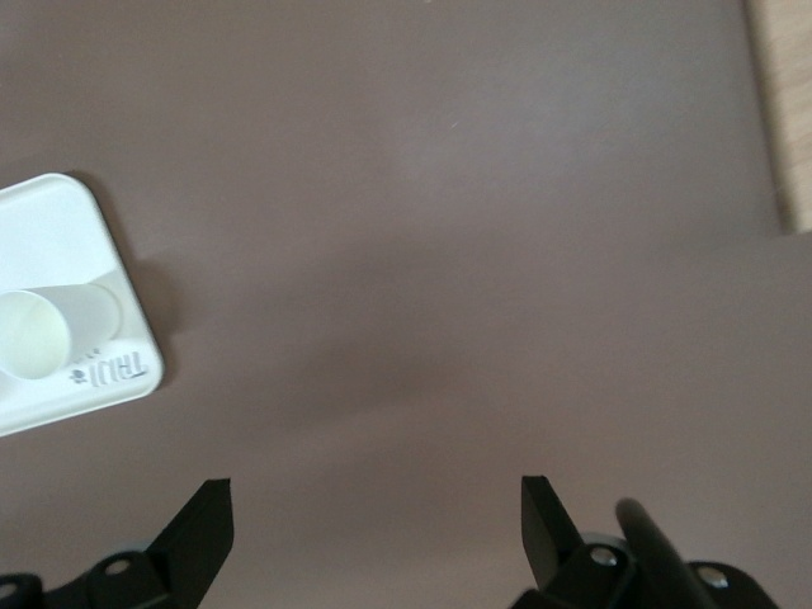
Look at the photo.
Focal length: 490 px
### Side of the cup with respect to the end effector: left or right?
left

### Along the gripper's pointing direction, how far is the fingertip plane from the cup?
0.246 m

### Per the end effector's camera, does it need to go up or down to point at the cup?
up

